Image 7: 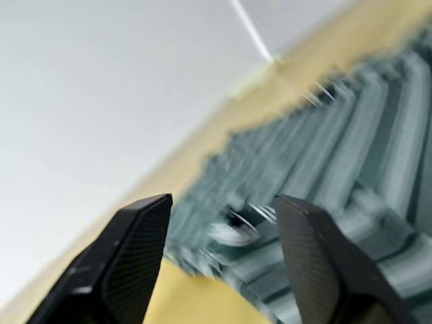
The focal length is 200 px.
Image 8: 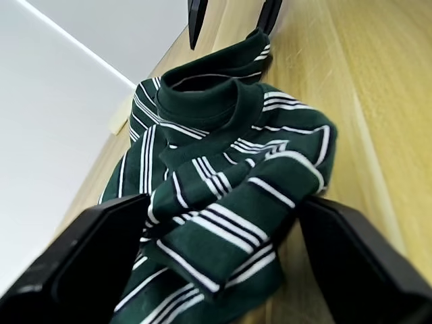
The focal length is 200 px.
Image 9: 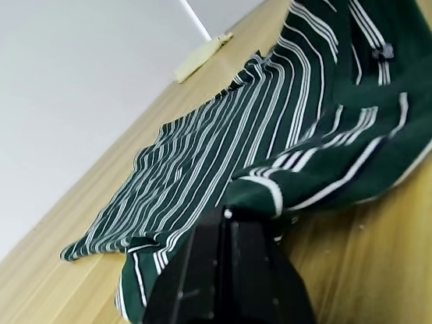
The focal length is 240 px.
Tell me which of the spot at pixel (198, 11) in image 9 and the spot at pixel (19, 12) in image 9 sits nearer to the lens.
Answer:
the spot at pixel (19, 12) in image 9
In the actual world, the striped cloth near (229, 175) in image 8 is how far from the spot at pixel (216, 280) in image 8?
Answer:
5.5 centimeters
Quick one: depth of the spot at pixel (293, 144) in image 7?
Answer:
24.7 centimeters
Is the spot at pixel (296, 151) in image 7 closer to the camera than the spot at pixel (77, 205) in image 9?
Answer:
yes
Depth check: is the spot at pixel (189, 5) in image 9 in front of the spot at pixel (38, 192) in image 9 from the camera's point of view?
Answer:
no
